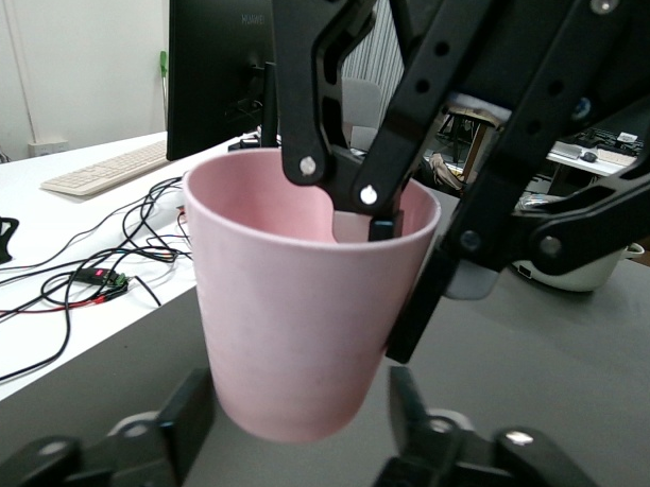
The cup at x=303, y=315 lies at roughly 11.6 cm from the camera.
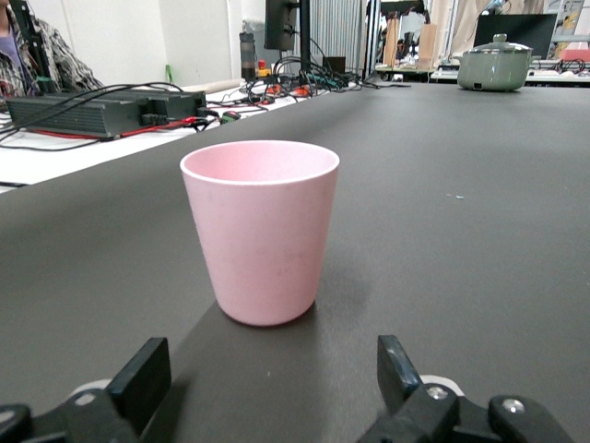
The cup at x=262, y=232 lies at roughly 15.2 cm from the camera.
